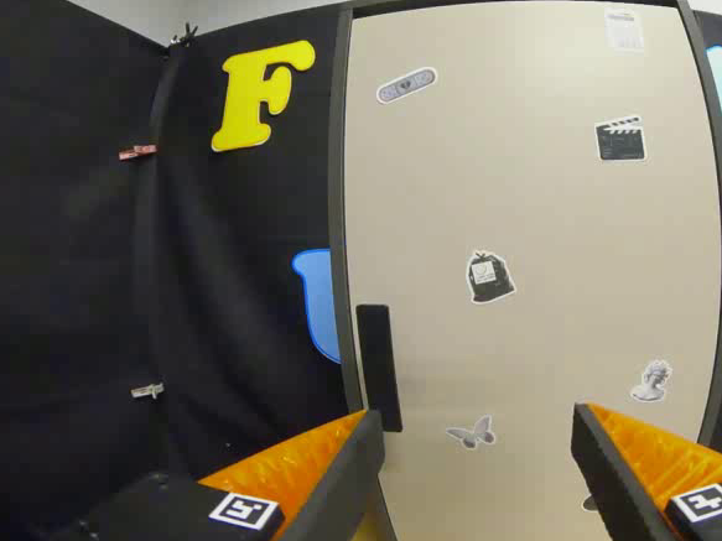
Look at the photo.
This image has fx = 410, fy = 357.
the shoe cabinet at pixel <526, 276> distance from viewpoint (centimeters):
35.0
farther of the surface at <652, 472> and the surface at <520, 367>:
surface at <520, 367>
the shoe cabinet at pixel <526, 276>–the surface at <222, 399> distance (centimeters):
94.9
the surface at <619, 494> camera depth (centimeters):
8.1
